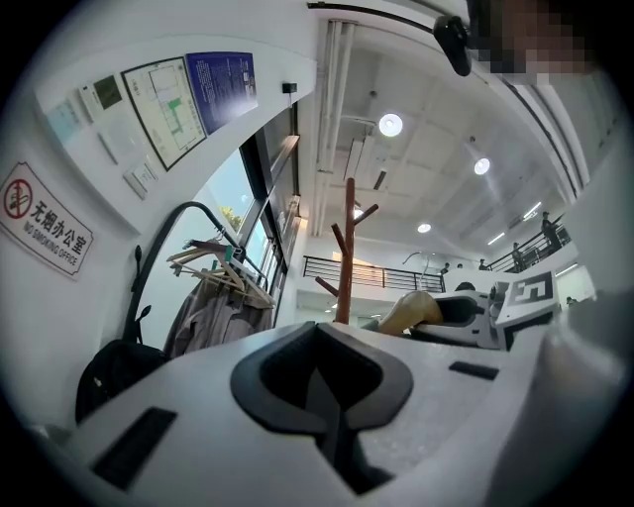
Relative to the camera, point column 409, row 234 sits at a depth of 553.0 centimetres.
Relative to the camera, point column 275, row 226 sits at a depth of 227.7 centimetres.
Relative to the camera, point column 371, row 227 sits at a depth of 558.8 centimetres.
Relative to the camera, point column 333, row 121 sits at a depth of 254.0 centimetres.
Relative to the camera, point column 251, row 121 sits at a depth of 60.7 centimetres.
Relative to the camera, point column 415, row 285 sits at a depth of 515.0 centimetres.
